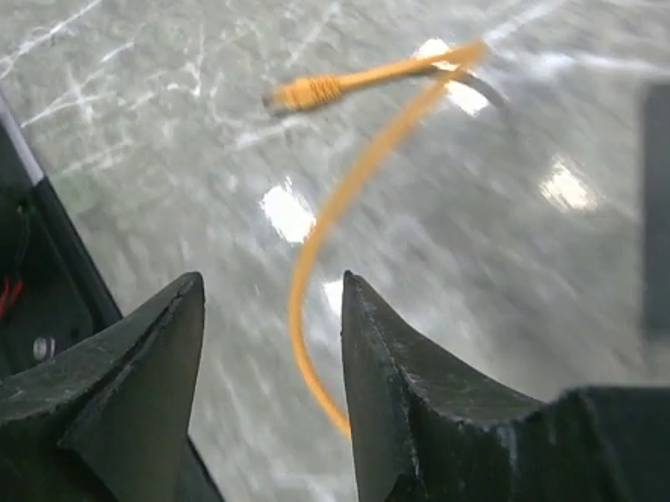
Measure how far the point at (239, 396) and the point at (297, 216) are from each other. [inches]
Approx. 3.9 inches.
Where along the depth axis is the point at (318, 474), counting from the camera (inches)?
Approx. 11.7 inches.
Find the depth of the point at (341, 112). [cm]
Approx. 31.3 centimeters.
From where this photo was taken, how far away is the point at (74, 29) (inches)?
Approx. 15.3 inches.
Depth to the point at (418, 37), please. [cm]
Approx. 30.2 centimeters.
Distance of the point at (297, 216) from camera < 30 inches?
Yes.
